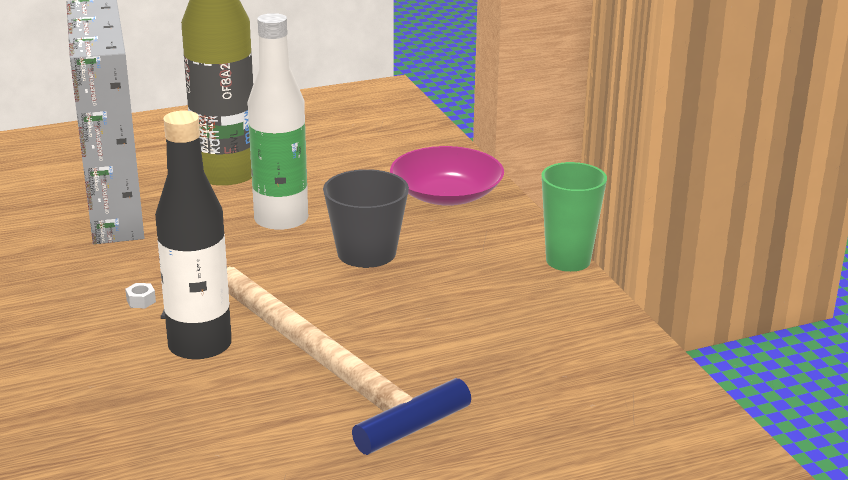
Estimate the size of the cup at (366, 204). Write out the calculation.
Physical size ~ 10.8 cm
Endpoints: (366, 169), (366, 267)
Size in pixels = 267 - 169 = 98 px
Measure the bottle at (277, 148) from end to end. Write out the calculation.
Physical size ~ 23.5 cm
Endpoints: (272, 13), (281, 228)
Size in pixels = sqrt((281 - 272)**2 + (228 - 13)**2) = 215 px
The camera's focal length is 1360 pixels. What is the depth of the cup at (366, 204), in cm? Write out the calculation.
Distance from the camera = focal length * physical size / size in pixels = 1360 * 10.8 / 98 = 149.9 cm
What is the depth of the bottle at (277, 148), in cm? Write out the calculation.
Distance from the camera = focal length * physical size / size in pixels = 1360 * 23.5 / 215 = 148.7 cm
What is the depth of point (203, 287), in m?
1.223
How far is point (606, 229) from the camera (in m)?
2.658
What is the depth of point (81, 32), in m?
1.406
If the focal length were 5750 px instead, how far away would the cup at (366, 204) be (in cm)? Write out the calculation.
Distance from the camera = focal length * physical size / size in pixels = 5750 * 10.8 / 98 = 633.7 cm
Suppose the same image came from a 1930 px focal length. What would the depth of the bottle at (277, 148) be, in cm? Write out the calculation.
Distance from the camera = focal length * physical size / size in pixels = 1930 * 23.5 / 215 = 211.0 cm
